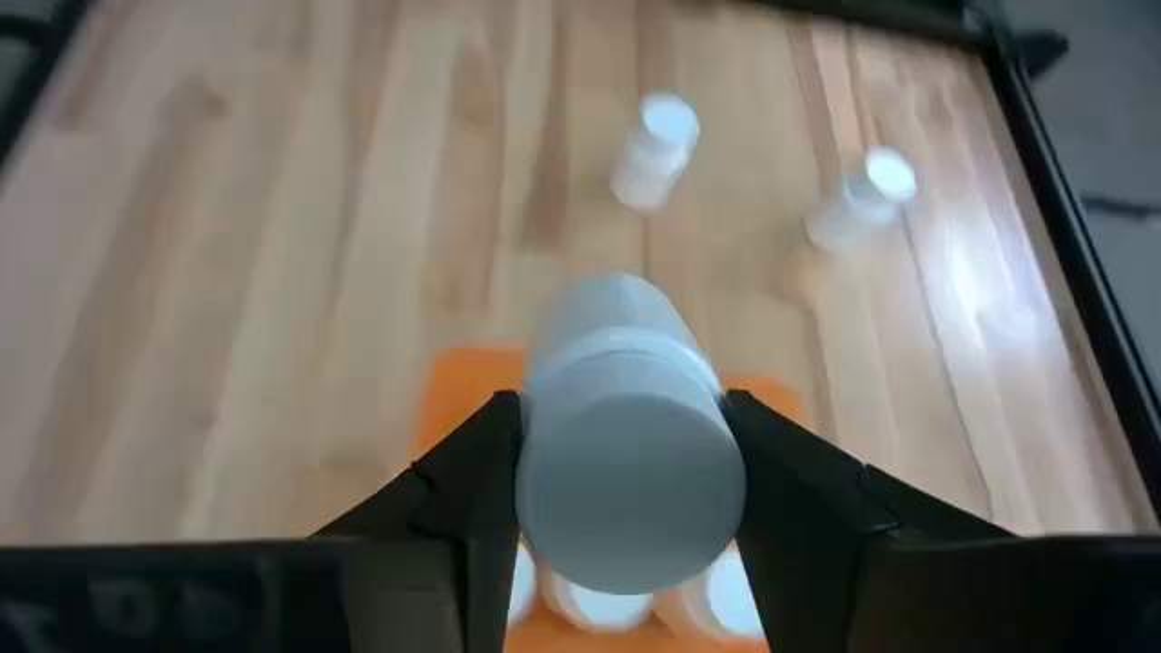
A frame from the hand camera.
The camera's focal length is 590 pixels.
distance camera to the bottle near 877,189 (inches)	14.5
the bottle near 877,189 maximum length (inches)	3.0
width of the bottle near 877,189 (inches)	1.5
